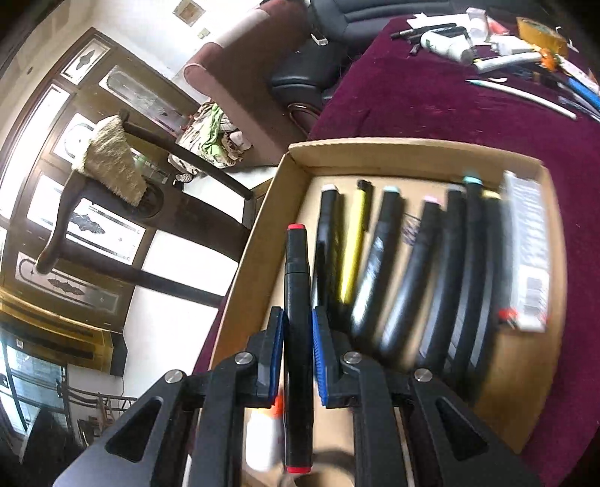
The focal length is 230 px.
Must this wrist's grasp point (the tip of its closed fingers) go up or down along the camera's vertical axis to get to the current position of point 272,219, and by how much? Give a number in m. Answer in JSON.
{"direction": "up", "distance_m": 0.062}

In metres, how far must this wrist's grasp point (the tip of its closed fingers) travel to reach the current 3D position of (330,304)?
0.03

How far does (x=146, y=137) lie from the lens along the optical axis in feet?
1.46

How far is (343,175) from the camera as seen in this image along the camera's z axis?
0.19 m

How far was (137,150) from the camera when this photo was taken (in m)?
1.99

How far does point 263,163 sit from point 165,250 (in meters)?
1.36

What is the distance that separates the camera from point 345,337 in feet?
0.32

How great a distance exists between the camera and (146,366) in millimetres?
1686

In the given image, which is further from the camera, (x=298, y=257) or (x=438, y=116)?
(x=438, y=116)

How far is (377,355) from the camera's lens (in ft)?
0.39

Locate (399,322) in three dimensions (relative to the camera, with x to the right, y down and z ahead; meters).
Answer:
(0.057, 0.040, 0.117)

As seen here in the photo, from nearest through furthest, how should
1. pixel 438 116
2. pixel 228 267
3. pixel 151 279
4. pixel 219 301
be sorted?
1. pixel 438 116
2. pixel 151 279
3. pixel 219 301
4. pixel 228 267

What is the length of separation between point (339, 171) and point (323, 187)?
2.3 cm

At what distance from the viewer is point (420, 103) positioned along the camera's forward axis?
17.8cm

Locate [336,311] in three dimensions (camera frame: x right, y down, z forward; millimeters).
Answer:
(24, 38, 143)

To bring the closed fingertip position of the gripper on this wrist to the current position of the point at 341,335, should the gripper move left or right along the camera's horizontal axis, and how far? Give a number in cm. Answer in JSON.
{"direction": "right", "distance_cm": 1.9}

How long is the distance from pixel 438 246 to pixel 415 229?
2.5 cm

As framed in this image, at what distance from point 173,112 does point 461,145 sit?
325.9 cm

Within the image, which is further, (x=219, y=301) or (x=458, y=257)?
(x=219, y=301)

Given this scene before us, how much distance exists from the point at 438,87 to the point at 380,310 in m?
0.24

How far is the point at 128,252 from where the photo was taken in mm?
2244

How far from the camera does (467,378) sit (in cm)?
8.6

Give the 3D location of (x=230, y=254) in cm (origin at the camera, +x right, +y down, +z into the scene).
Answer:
(-17.7, 0.8, 58.5)

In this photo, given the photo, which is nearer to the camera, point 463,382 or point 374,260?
point 463,382

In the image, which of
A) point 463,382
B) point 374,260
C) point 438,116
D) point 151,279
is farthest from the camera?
point 151,279

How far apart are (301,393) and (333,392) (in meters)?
0.04

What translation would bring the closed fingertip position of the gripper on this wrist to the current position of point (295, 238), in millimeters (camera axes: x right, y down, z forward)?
(-3, -45, 14)
